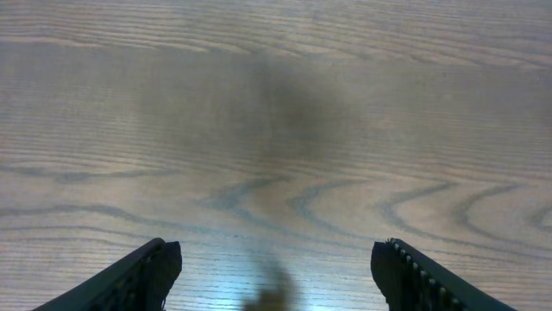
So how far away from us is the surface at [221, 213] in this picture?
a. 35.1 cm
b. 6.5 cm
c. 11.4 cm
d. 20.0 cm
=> a. 35.1 cm
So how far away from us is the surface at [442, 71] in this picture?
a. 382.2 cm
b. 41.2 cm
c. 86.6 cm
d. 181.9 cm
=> b. 41.2 cm
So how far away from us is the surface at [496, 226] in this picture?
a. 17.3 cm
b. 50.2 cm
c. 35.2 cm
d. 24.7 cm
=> c. 35.2 cm
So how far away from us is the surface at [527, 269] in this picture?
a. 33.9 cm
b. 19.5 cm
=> a. 33.9 cm
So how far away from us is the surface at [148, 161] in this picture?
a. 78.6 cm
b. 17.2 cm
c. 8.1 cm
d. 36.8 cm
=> d. 36.8 cm
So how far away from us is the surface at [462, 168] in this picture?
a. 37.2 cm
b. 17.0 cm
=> a. 37.2 cm
